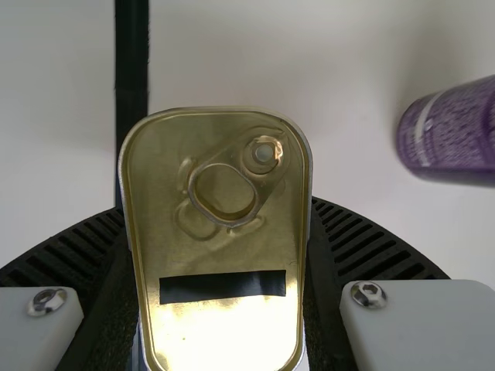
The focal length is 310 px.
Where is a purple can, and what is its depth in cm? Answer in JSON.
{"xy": [452, 136], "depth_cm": 14.7}
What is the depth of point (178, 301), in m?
0.091
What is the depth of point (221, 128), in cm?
8.3
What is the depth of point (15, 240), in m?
0.173
